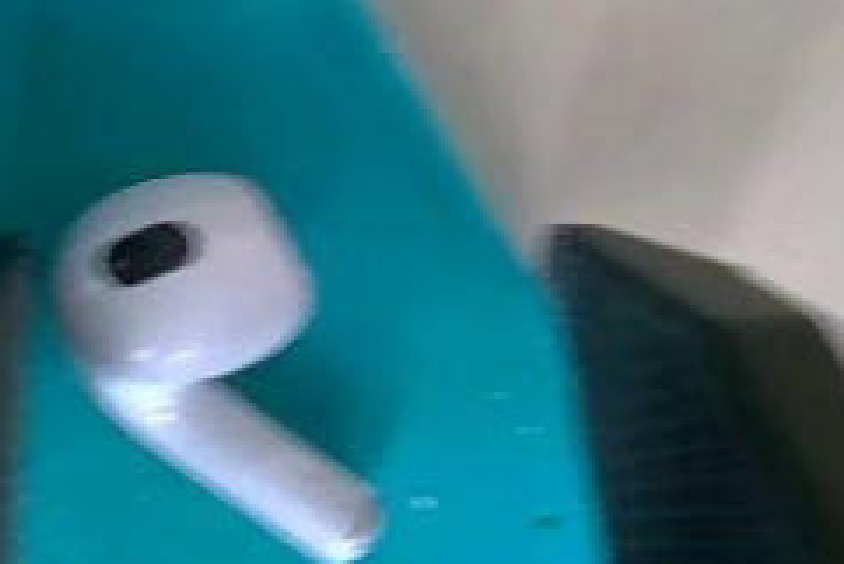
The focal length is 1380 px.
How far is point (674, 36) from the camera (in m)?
0.116
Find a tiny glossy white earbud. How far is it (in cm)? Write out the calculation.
Pixel: (183, 320)
Edge pixels: (153, 179), (248, 516)
Apparent span = √((248 - 153)² + (516 - 179)²) = 350 px
Real span ≈ 2.5 cm
Depth = focal length · real span / apparent span = 1380 · 2.5 / 350 = 9.9 cm
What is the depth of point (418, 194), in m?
0.109
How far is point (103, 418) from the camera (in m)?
0.108
